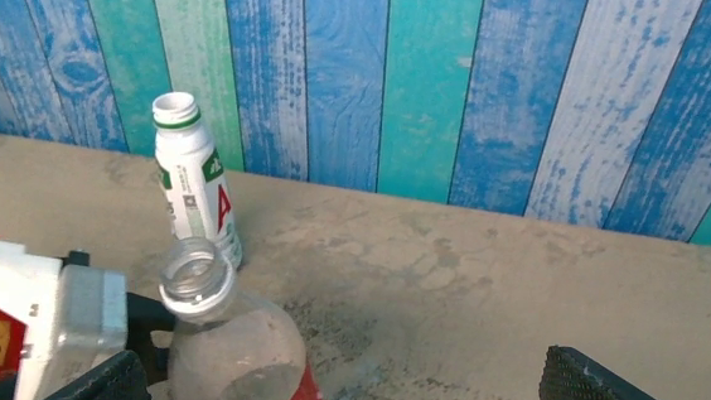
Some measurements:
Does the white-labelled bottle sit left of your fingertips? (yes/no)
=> Yes.
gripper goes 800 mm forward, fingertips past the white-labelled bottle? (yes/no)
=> Yes.
